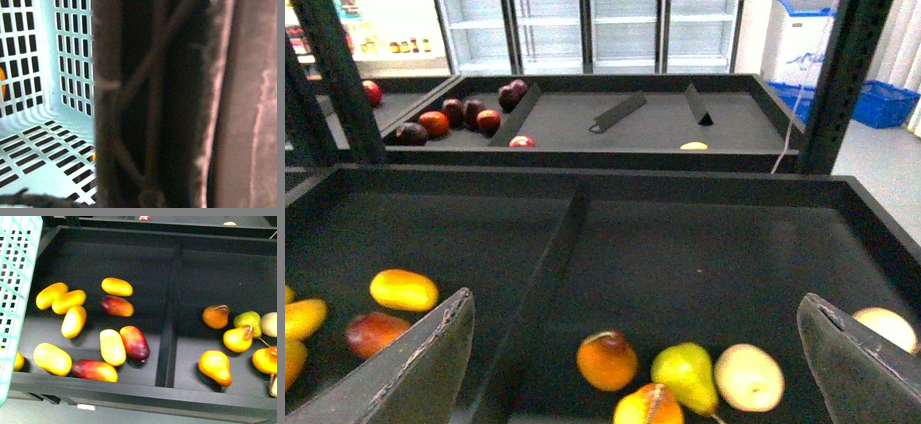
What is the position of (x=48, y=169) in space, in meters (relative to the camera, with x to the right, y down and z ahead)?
(-0.097, 0.070, 0.284)

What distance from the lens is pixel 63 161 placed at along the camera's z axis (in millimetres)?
296

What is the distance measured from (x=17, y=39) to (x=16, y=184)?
171mm

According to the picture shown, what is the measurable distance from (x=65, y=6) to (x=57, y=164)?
0.617ft

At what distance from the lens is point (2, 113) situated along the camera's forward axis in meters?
0.330

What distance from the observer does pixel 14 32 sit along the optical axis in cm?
31.1

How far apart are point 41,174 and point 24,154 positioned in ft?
0.145

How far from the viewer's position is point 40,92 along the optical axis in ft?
1.192

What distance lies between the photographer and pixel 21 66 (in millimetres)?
331

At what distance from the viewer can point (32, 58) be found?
1.113ft

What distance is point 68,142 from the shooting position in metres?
0.326

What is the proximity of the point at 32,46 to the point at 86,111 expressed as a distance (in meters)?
0.110

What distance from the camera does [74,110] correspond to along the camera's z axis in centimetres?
36.6

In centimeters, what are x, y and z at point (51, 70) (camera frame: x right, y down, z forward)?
(-12.2, -4.8, 35.9)

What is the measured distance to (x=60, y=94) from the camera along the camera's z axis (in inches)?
14.57

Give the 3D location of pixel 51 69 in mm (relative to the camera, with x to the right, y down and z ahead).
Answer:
(-122, -48, 359)

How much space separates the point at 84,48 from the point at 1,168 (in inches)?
6.39
